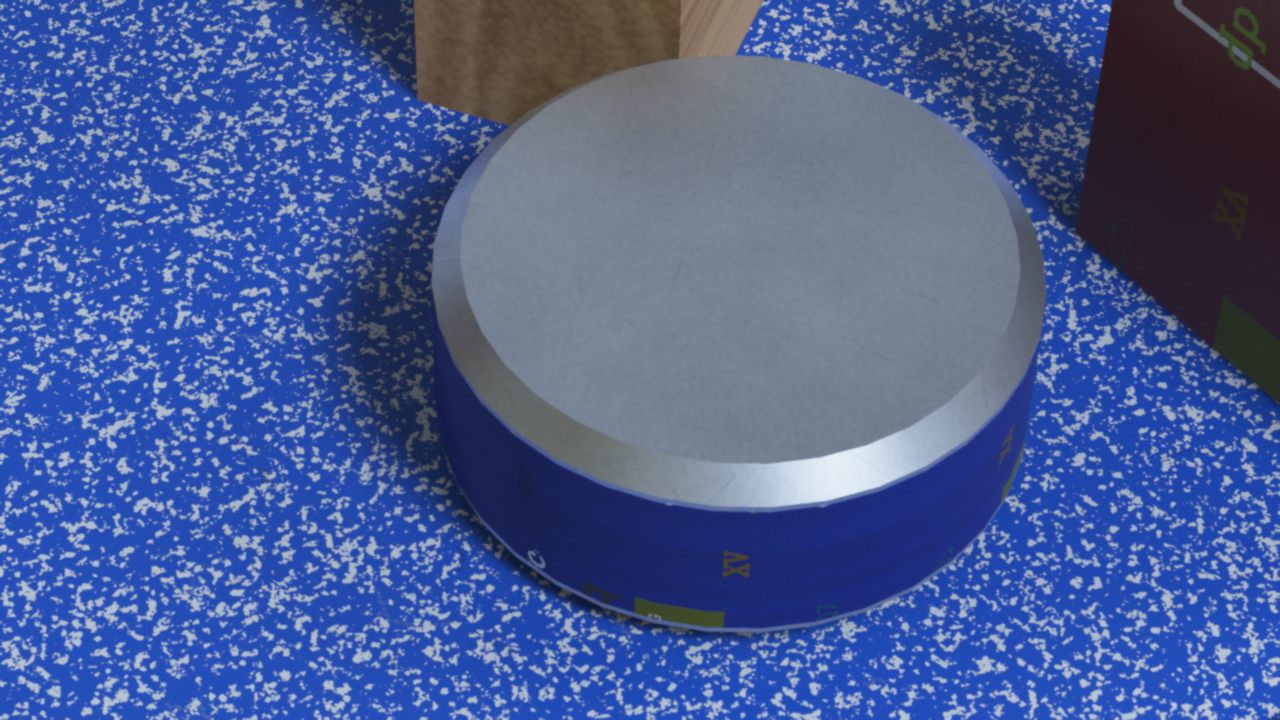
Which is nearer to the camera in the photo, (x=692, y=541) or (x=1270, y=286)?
(x=692, y=541)

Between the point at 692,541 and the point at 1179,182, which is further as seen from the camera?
the point at 1179,182

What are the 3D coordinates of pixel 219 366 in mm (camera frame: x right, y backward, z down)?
(-61, -520, 1)

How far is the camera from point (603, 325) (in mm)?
480

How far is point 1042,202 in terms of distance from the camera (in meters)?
0.545

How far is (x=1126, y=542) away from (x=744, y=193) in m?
0.073

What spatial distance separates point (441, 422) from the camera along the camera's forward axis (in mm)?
500

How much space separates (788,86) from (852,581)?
76 millimetres

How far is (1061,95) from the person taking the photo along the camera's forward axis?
56.1cm

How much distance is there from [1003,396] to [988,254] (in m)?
0.023

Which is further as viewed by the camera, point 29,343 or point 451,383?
point 29,343

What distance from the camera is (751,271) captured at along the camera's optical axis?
48.7 cm

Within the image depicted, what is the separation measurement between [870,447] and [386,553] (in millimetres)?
74

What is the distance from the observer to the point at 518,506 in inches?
19.04

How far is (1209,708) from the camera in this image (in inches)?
19.01

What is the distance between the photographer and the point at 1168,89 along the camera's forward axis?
0.504m

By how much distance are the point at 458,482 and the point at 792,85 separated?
7.5 centimetres

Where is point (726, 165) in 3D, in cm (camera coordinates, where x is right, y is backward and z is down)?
(1.2, -50.0, -2.7)

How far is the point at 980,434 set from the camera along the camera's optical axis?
0.476 meters

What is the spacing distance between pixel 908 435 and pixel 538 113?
3.02 inches

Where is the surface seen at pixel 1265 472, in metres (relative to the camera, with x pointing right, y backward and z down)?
(0.090, -0.511, 0.016)
